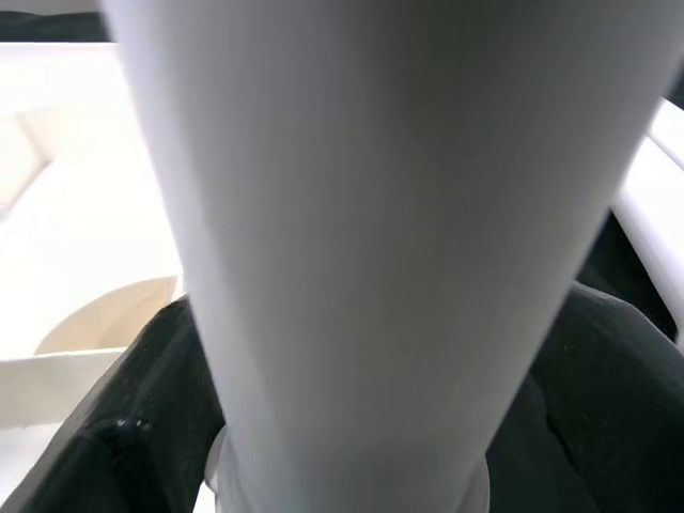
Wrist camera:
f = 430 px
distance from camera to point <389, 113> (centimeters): 3.9
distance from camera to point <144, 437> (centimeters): 5.7
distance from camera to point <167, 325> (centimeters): 7.0
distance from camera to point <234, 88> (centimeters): 4.0
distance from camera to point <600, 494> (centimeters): 6.6
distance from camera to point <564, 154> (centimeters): 4.5
